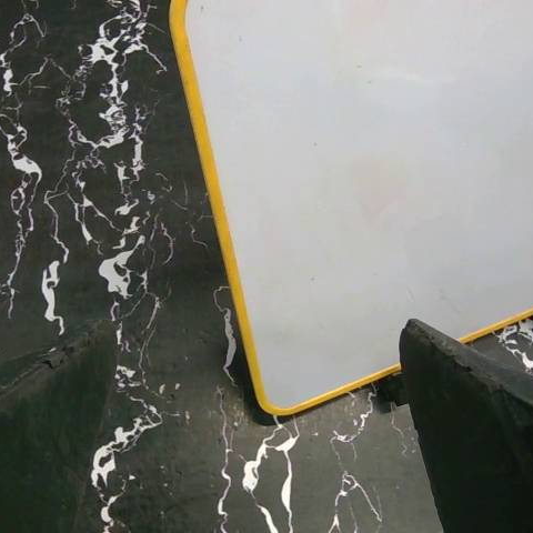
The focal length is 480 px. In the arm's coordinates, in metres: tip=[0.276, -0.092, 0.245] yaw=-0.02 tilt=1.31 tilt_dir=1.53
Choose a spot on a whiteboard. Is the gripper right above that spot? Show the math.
Whiteboard: pixel (434, 136)
Where the gripper would land: (232, 423)
Error right in the image ≈ 0.107 m
Error up in the image ≈ 0.141 m
Image right, in the arm's axes = (cos(yaw), sin(yaw)) = (cos(-0.02), sin(-0.02)) = (1.000, -0.020)
Image up, in the arm's axes = (-sin(yaw), cos(yaw)) = (0.020, 1.000)
Move = error right × image right + error up × image up = 0.107 × (1.000, -0.020) + 0.141 × (0.020, 1.000) = (0.110, 0.139) m
Goal = tip + move = (0.276, -0.092) + (0.110, 0.139) = (0.386, 0.047) m
Distance to move = √(0.110² + 0.139²) = 0.177 m
Lined up (within 0.02 m)? 0.177 ≥ 0.02, so no
